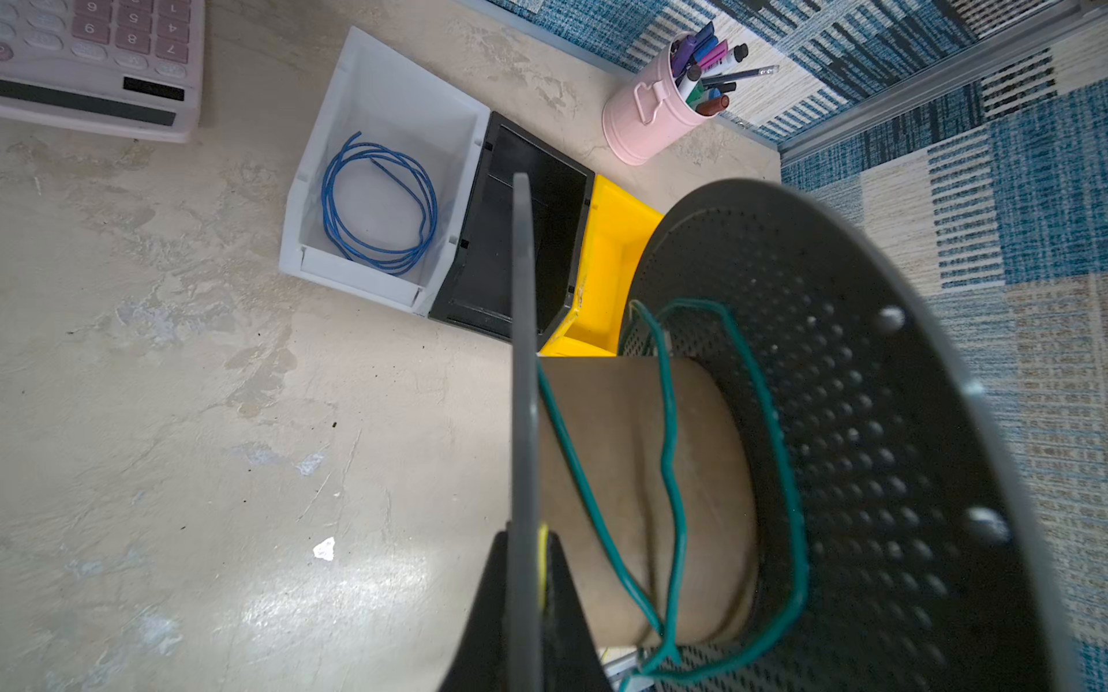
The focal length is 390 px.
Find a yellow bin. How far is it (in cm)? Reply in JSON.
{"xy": [621, 224], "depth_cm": 46.7}
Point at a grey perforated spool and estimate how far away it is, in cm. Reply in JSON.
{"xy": [840, 320], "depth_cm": 7.8}
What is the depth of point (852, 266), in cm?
7.5
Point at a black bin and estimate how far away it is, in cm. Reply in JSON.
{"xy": [560, 219], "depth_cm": 42.7}
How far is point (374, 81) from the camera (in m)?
0.324
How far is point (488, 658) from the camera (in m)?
0.055
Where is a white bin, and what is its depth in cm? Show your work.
Location: (386, 99)
Endpoints: (348, 292), (423, 69)
Size in pixels = √((423 − 348)² + (292 − 69)²) = 235 px
Actual size ≈ 18.5 cm
Depth = focal length × actual size ÷ size in pixels = 390 × 18.5 ÷ 235 = 30.7 cm
